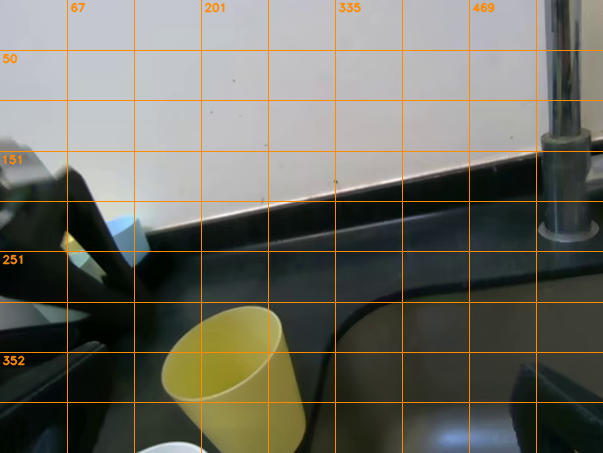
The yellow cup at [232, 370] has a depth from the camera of 286 mm.
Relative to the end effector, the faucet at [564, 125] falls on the right.
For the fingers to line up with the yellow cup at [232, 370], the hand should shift 58 mm left.
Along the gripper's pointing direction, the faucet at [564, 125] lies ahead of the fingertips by 281 mm.
